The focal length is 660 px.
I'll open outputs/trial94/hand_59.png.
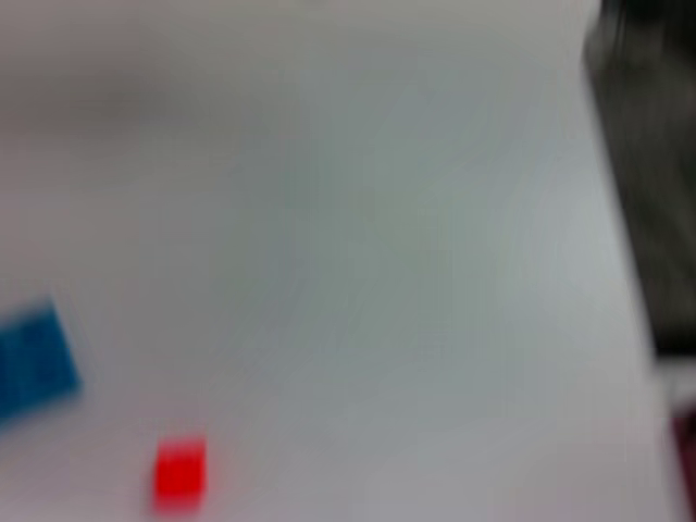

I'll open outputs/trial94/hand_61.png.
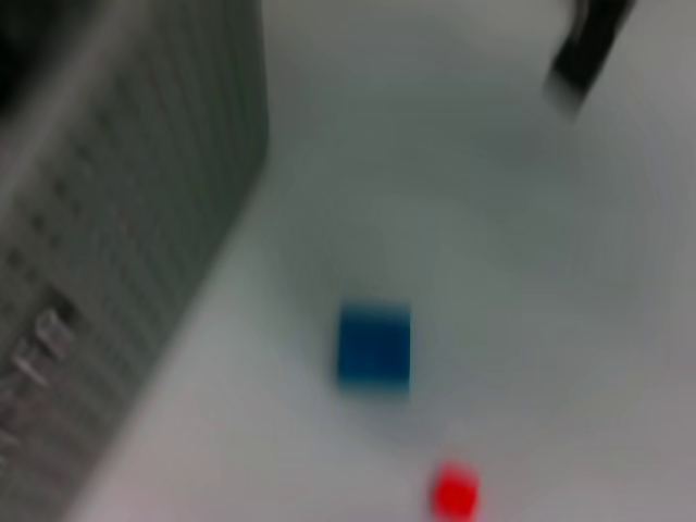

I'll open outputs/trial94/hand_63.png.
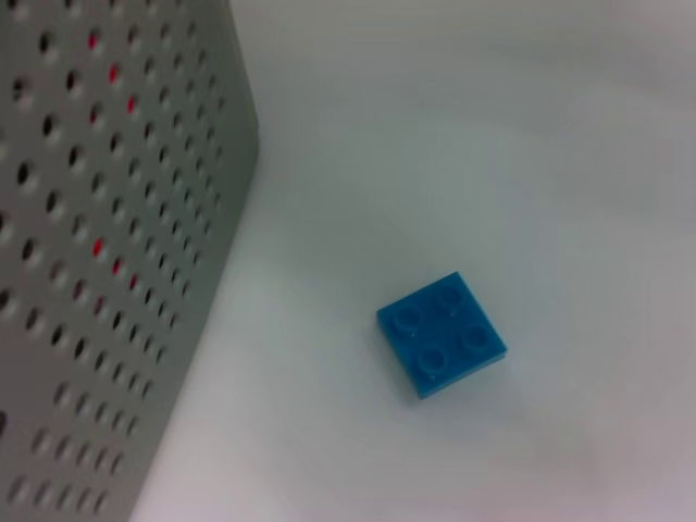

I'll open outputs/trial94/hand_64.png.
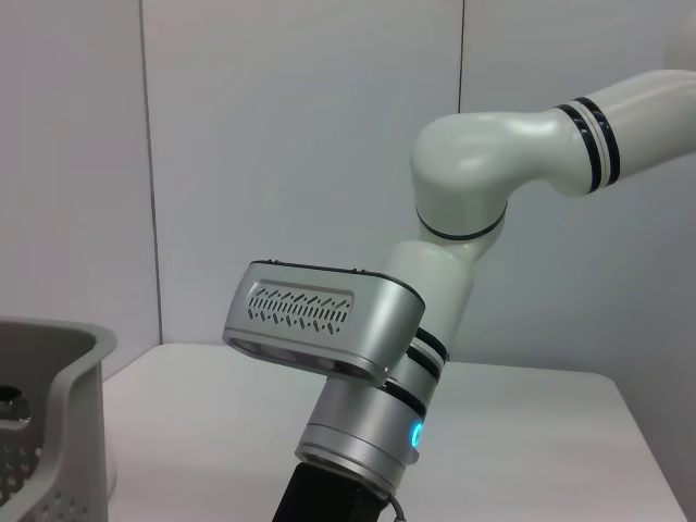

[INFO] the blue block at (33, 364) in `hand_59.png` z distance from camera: 24.4 cm
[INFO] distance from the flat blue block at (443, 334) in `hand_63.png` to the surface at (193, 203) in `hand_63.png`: 9.1 cm
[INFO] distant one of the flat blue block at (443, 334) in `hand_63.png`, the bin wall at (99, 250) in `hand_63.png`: The flat blue block
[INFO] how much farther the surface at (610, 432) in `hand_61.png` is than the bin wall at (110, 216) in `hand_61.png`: 11.0 cm
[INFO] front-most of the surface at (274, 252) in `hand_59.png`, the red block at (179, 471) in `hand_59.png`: The red block at (179, 471) in `hand_59.png`
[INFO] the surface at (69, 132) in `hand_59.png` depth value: 30.0 cm
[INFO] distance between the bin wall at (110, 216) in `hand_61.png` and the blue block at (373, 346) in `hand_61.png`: 14.7 cm
